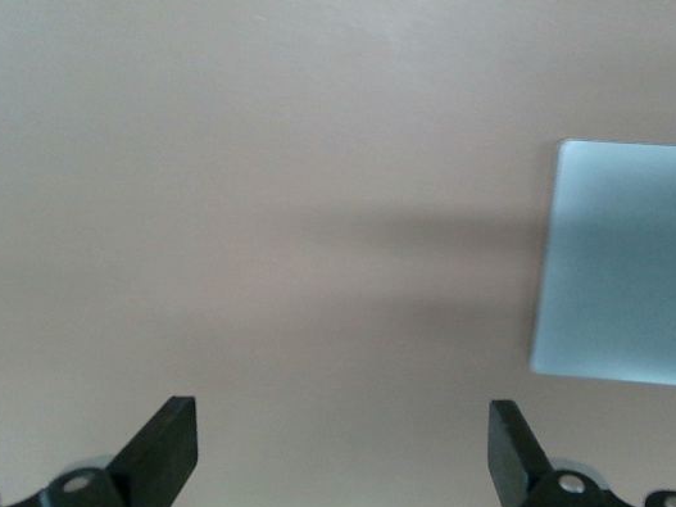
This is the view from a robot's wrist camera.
The in-plane displacement between the gripper axis and the laptop at pixel (659, 266) amounts to 24.9cm to the right and 0.2cm up.
Projected onto the approach axis, the distance from the fingertips to the laptop at pixel (659, 266) comes to 25.2cm.
